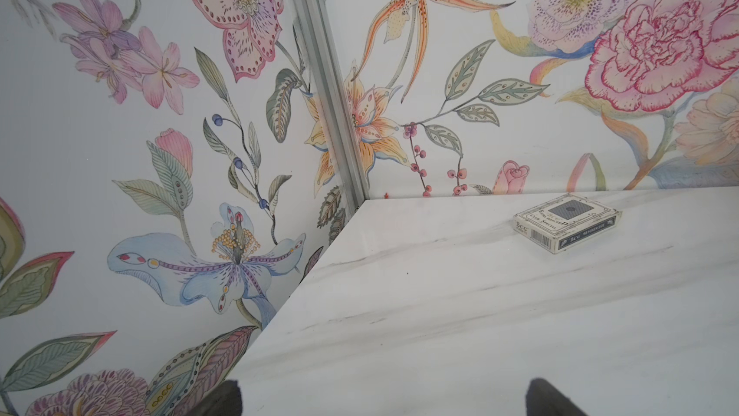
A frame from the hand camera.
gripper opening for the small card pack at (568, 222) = 9.6 cm
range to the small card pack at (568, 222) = 32.9 cm
